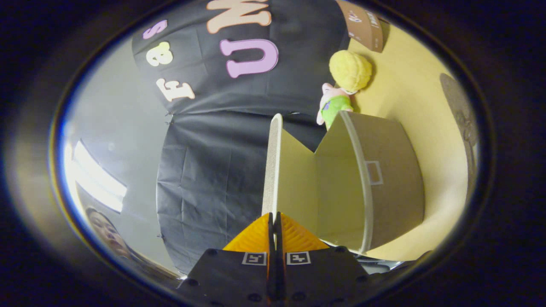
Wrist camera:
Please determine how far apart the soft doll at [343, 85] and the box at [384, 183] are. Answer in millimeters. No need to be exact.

373

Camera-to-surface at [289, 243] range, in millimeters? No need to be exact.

83

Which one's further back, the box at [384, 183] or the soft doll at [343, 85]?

soft doll

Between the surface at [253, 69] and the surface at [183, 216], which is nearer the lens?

surface at [253, 69]

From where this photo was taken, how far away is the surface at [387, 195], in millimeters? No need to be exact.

137

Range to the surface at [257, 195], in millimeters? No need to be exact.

858

